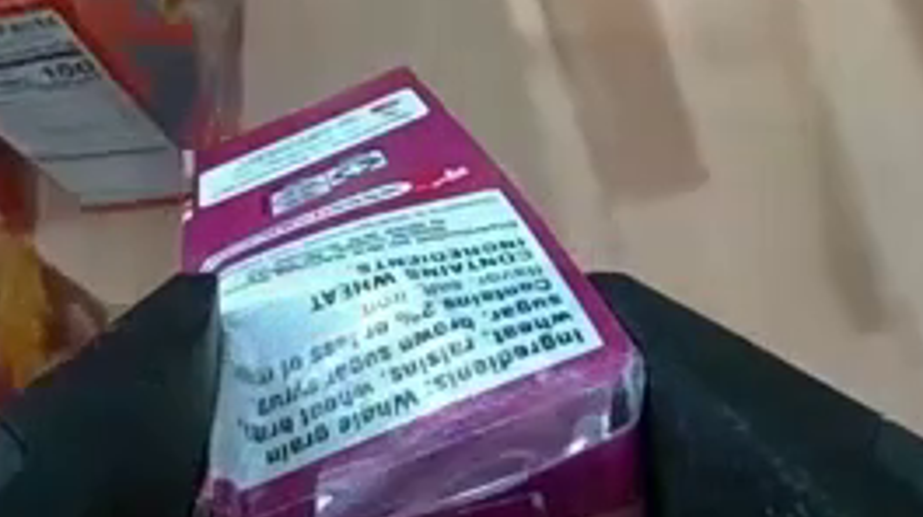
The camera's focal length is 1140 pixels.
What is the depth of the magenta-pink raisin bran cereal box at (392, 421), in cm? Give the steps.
True size ~ 3.5 cm
Endpoints: (214, 438), (642, 398)
Apparent size = sqrt((642 - 214)**2 + (438 - 398)**2) = 430 px
Distance = focal length * true size / apparent size = 1140 * 3.5 / 430 = 9.3 cm
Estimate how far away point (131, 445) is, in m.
0.07
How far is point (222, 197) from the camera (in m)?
0.12
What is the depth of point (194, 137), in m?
0.27
